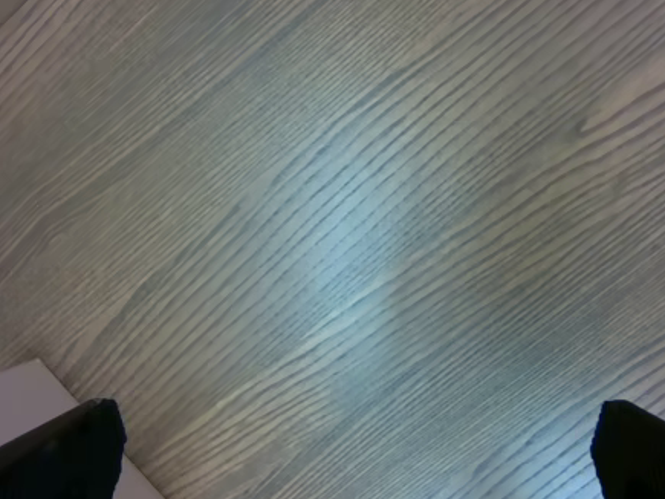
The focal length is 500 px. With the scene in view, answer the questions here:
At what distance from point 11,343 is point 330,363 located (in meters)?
0.291

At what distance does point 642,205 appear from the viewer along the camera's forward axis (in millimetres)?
360

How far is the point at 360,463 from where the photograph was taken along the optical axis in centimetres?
40.5

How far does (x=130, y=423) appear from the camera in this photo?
17.24 inches

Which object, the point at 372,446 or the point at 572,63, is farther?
the point at 372,446

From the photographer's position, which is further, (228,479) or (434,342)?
(228,479)

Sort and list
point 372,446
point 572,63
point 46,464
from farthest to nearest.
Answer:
1. point 372,446
2. point 572,63
3. point 46,464

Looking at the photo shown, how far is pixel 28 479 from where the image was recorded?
7.1 centimetres

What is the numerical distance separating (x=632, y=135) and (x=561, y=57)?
0.078 meters

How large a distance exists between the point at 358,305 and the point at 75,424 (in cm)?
32.3

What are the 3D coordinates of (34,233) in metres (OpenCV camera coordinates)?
(-0.262, -0.014, 0.444)

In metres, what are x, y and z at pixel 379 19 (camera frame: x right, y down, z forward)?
(0.037, -0.180, 0.386)

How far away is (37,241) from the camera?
17.47 inches

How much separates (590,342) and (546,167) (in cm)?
13.7

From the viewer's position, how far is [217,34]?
40.8cm

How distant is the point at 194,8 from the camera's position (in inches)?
16.15

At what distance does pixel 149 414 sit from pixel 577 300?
0.366m

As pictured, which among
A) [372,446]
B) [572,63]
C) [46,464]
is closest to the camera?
[46,464]

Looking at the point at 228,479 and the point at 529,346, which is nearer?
the point at 529,346

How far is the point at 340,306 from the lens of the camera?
1.318 ft

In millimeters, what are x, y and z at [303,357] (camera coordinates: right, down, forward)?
(-23, 88, 409)

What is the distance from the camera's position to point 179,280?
1.390 ft

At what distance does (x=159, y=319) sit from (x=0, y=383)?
12.7 centimetres
